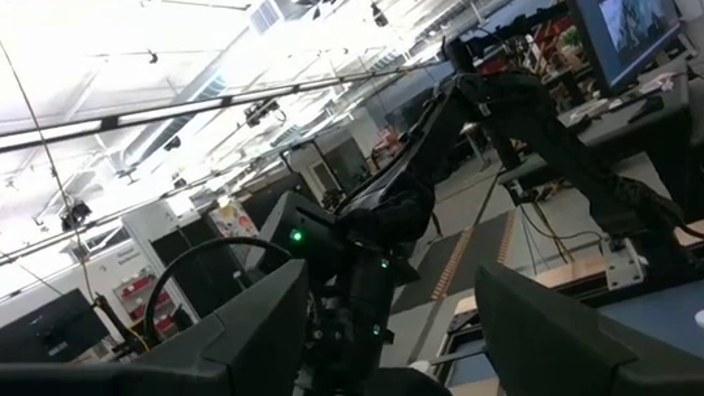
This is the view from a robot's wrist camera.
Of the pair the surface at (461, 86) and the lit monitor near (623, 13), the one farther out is the lit monitor near (623, 13).
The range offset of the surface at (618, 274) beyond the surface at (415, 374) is 39.0 cm.
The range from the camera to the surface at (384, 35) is 483.9 cm.
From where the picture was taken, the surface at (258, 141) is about 495.5 cm away.
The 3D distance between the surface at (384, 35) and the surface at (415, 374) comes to 498.4 cm.
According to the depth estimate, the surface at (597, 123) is 108.2 cm from the camera.
